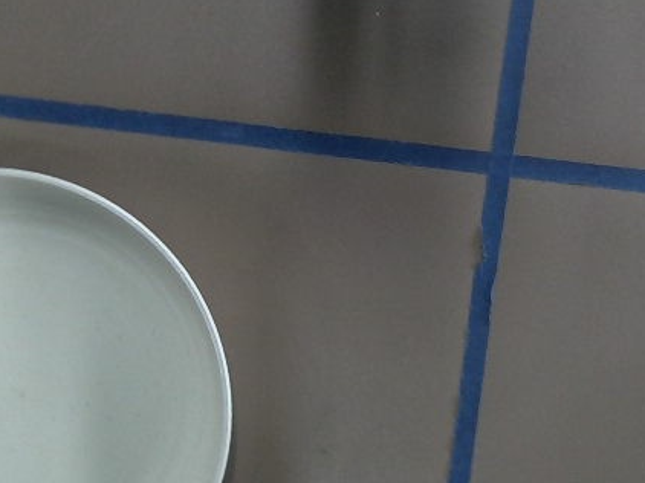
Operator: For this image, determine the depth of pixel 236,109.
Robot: Depth: 31.9 centimeters.
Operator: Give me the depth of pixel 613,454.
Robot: About 32.4 centimeters.
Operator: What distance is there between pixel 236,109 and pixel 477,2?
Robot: Just about 11.7 centimeters.
